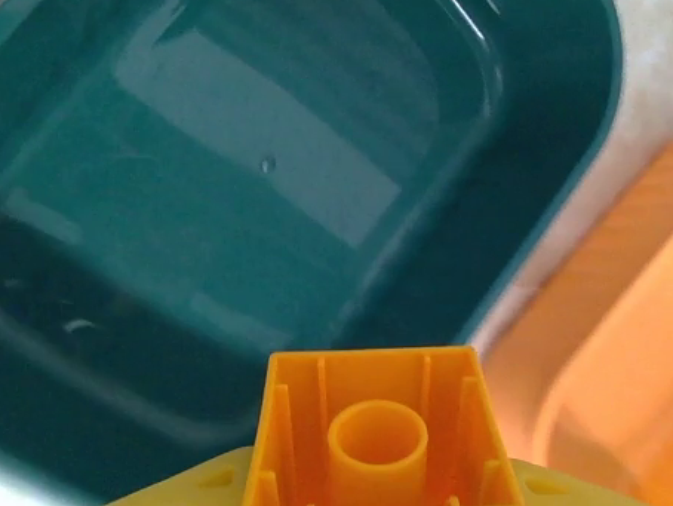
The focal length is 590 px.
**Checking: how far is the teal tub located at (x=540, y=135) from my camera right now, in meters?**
About 0.237 meters.

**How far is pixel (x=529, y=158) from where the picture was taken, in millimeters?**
About 236 millimeters.

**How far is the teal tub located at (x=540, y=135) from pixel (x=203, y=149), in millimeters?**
About 135 millimeters.

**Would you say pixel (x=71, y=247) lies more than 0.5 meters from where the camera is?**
No.

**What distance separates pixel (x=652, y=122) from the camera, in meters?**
About 0.307 meters.

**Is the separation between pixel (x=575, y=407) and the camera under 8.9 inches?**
No.

